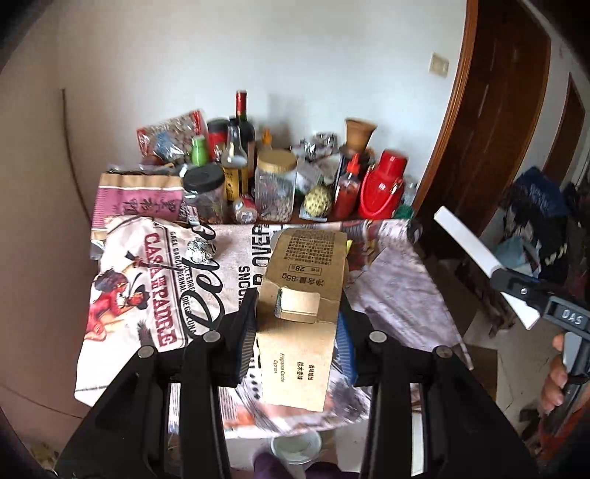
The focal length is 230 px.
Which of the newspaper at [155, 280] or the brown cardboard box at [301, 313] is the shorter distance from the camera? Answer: The brown cardboard box.
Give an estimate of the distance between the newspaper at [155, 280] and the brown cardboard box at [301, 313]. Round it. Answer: Approximately 0.41 metres.
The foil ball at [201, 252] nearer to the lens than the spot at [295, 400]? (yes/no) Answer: No.
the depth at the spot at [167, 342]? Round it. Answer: Approximately 0.31 metres.
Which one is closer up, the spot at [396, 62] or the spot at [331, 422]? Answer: The spot at [331, 422].
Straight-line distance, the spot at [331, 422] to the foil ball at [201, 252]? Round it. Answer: Approximately 0.37 metres.
